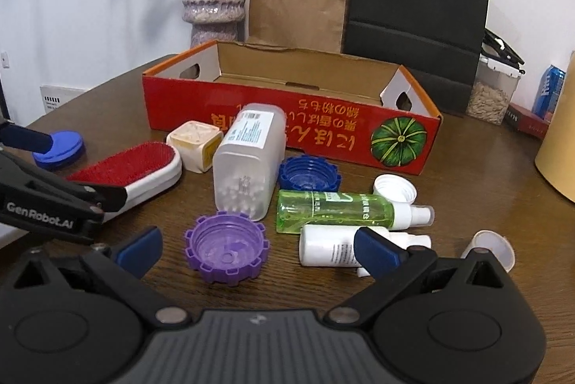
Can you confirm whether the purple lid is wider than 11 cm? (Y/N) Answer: N.
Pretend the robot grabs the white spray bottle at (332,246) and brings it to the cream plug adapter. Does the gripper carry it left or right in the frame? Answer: Left.
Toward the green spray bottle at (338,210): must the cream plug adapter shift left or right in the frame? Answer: Right.
